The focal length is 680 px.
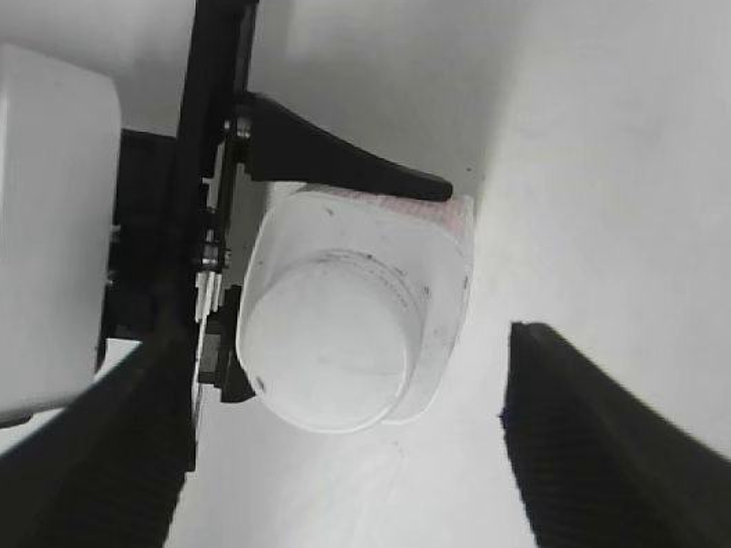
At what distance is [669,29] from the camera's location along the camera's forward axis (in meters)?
0.23

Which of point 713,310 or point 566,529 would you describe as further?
point 713,310

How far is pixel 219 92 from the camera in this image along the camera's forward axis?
0.20 m

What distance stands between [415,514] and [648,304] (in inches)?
5.10

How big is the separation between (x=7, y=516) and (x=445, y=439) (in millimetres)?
231

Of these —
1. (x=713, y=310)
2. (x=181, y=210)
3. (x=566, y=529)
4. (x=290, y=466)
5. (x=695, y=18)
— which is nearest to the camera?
(x=566, y=529)

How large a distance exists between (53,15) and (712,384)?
292 mm

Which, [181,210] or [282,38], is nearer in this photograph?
[181,210]

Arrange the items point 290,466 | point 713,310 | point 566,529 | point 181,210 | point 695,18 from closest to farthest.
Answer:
point 566,529 → point 181,210 → point 695,18 → point 713,310 → point 290,466

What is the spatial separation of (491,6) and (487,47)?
0.01 meters

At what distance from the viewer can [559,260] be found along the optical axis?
0.26 metres

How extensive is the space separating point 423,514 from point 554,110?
0.572ft

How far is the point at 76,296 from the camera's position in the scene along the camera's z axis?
0.13m

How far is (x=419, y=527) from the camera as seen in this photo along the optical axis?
11.76 inches

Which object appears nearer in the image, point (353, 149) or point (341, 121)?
point (353, 149)

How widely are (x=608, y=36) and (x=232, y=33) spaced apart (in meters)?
0.13

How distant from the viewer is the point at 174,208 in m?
0.18

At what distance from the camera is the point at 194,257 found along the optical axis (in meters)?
0.19

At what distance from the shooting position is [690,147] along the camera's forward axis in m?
0.24

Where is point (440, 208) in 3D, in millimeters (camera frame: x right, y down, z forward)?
(23, -20, 205)

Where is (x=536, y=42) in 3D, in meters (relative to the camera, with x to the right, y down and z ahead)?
(0.060, -0.082, 0.238)

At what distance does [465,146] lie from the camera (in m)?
0.25

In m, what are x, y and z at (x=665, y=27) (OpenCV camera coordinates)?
(0.102, -0.084, 0.230)
